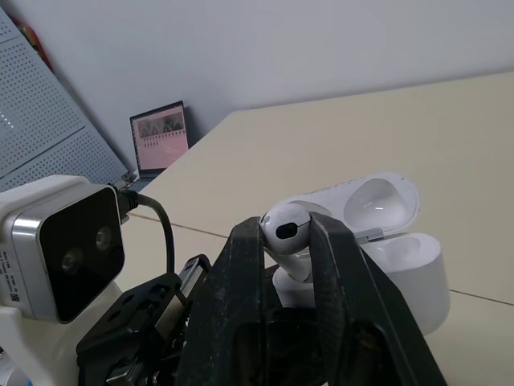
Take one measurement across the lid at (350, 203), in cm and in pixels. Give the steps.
Physical span ≈ 2.0 cm
Opposite edges: (345, 183), (360, 236)
Span in the image = √((360 - 345)² + (236 - 183)²) = 55 px
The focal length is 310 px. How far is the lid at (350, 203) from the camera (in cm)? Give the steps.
Depth = focal length · physical span / span in the image = 310 · 2.0 / 55 = 11.3 cm
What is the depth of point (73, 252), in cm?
10.9
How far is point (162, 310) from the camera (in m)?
0.126
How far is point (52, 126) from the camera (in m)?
1.099
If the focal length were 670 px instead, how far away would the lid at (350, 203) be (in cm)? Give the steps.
Depth = focal length · physical span / span in the image = 670 · 2.0 / 55 = 24.4 cm
